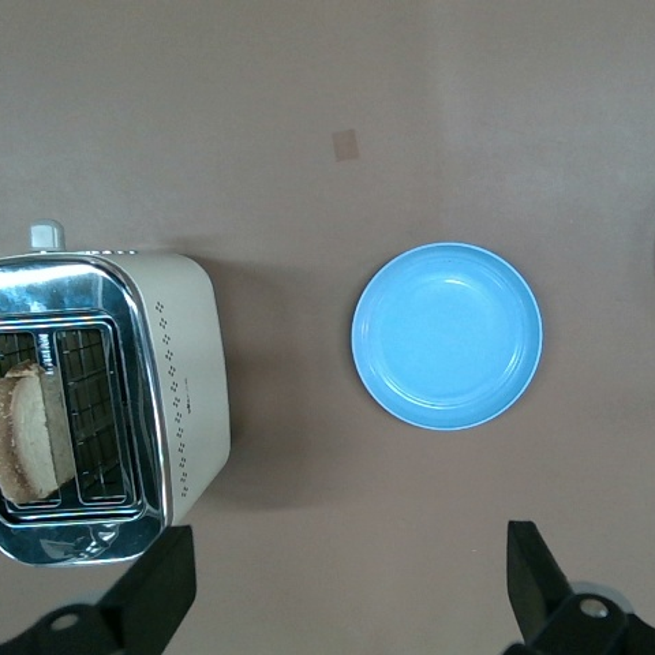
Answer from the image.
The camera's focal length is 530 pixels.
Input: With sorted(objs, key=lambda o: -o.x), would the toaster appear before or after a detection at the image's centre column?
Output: After
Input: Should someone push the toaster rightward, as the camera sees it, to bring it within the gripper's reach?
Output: Yes
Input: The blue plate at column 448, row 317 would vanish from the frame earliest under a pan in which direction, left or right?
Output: Left
